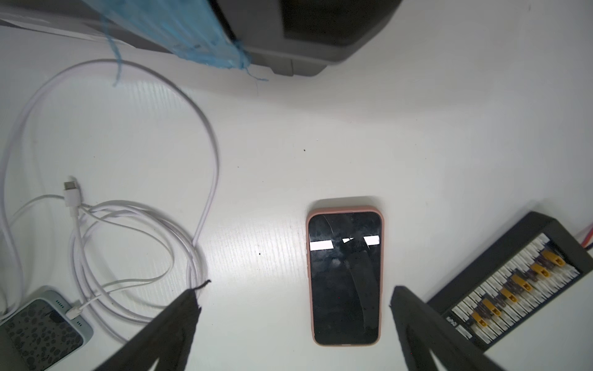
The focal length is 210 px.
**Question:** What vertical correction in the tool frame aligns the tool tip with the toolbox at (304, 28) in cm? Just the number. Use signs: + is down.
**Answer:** -10.1

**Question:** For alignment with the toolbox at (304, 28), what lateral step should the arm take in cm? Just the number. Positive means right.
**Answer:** 0.3

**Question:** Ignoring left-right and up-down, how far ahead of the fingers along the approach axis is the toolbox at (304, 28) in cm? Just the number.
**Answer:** 2.6

